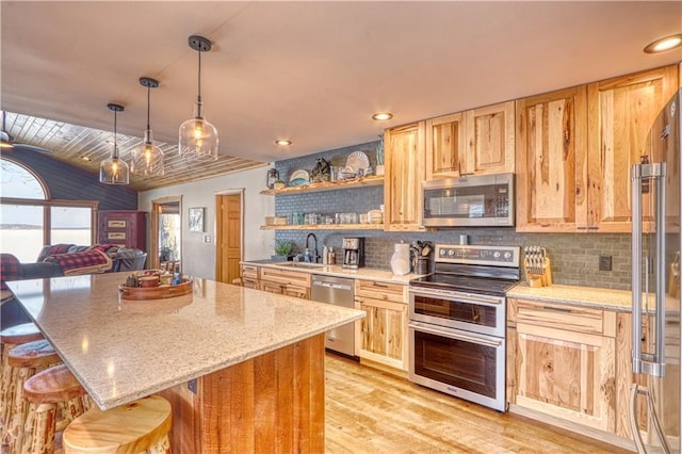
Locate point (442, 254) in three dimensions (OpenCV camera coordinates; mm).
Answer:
(974, 260, 3193)

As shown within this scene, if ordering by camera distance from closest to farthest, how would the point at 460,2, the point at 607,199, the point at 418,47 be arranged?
the point at 460,2, the point at 418,47, the point at 607,199

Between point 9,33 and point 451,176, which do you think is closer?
point 9,33

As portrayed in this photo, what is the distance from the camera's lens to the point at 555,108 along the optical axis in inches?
95.7

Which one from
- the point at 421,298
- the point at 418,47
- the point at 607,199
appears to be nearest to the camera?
the point at 418,47

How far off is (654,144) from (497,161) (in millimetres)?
1395

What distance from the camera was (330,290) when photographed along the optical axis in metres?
3.45

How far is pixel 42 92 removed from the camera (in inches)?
97.3

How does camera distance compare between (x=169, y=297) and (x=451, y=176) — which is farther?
(x=451, y=176)

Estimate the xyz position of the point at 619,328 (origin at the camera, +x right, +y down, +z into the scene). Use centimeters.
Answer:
(166, 61, 199)

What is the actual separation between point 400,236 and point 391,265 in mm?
390

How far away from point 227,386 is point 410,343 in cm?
188

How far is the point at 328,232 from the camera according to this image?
432 cm

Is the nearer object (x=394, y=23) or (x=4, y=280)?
(x=394, y=23)

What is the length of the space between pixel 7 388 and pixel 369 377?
258 centimetres

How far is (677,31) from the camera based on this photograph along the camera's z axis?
168cm

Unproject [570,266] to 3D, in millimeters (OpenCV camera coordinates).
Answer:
(1781, 310, 2588)

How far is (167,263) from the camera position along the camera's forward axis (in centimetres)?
252

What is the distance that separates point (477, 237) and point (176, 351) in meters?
2.65

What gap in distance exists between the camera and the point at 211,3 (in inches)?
58.6

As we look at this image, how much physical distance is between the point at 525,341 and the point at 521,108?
1721mm

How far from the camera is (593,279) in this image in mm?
2494

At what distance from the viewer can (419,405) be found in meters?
2.53
